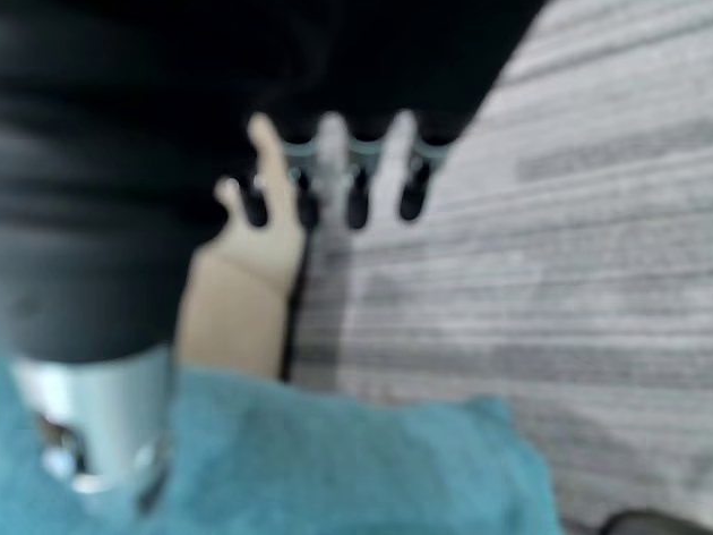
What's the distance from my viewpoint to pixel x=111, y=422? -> 64 millimetres
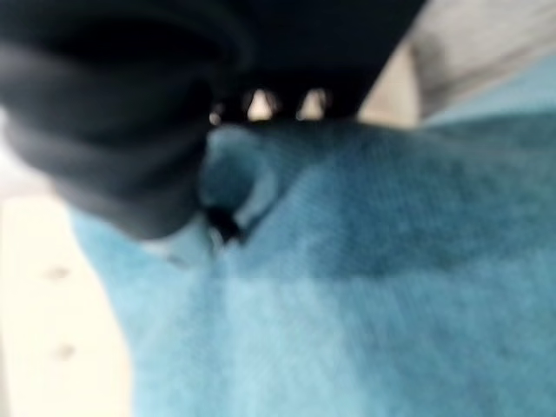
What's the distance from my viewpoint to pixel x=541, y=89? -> 147 millimetres
